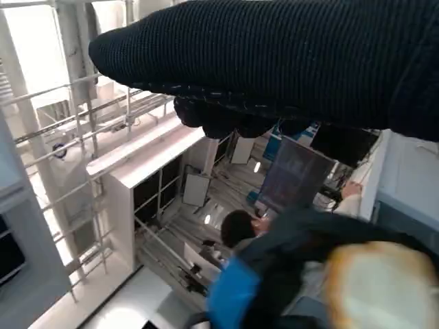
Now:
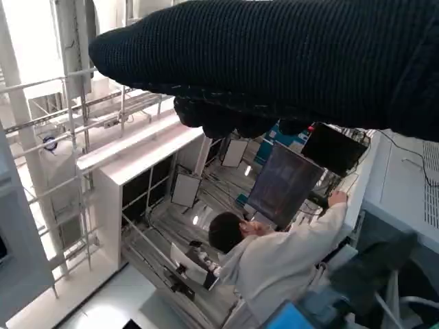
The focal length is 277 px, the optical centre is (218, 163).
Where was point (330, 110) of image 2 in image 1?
on the gripper
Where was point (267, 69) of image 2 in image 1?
on the gripper
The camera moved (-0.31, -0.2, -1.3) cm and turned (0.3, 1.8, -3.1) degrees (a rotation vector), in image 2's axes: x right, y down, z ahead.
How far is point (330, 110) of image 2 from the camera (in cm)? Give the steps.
Same point in image 1: it moves with the camera, so can't triangulate
Depth by eye ≈ 6.1 cm
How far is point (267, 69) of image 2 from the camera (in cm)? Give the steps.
Same point in image 1: it moves with the camera, so can't triangulate
Depth by eye ≈ 6.3 cm
